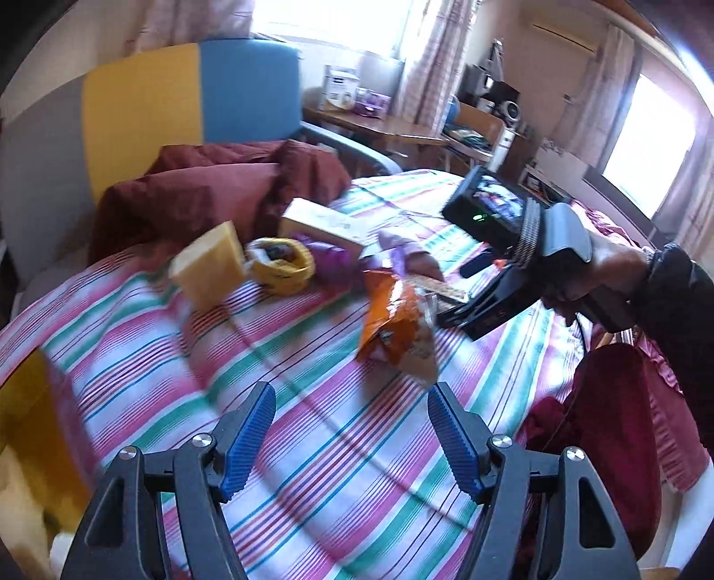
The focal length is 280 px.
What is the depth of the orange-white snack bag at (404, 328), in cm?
24.2
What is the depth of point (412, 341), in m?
0.225
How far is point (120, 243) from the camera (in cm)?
29.2
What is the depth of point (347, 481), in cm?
17.7
